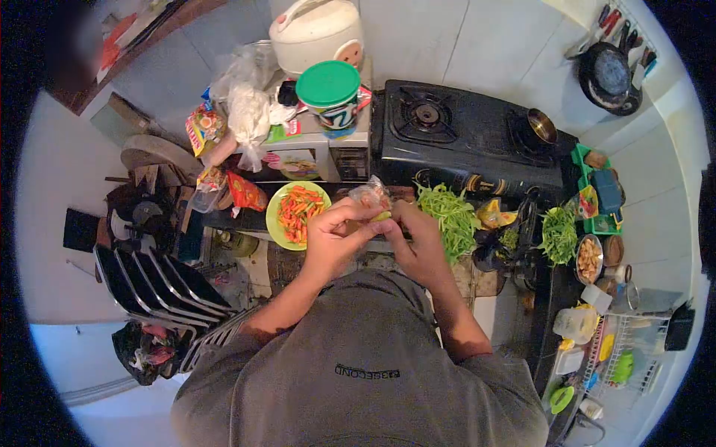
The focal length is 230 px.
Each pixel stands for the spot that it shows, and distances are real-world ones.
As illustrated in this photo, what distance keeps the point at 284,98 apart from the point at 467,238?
0.61 metres

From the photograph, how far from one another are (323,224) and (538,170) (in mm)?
766

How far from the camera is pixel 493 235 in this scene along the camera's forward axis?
0.70 m

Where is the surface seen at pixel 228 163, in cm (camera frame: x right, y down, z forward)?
(-50.0, -21.2, 70.4)

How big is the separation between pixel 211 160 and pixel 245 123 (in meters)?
0.14

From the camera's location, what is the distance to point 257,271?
150.5 cm

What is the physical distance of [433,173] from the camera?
669mm

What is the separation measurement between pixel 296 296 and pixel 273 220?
1.413 ft

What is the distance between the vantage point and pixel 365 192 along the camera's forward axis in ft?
2.29

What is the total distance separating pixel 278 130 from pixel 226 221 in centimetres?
105.7

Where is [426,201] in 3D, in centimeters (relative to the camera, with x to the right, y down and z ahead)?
(16.6, -5.7, 61.8)

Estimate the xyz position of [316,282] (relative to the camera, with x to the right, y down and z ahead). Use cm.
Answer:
(-7.0, 8.4, 30.7)

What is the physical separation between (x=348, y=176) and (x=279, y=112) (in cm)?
27.6

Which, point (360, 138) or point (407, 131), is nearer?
point (360, 138)

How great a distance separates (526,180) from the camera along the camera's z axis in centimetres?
64.0

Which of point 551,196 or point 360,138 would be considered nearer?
point 360,138

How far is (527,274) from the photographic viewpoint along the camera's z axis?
1.18 m

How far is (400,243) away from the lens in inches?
11.17

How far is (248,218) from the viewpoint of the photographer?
1.34m

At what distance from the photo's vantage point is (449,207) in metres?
0.60
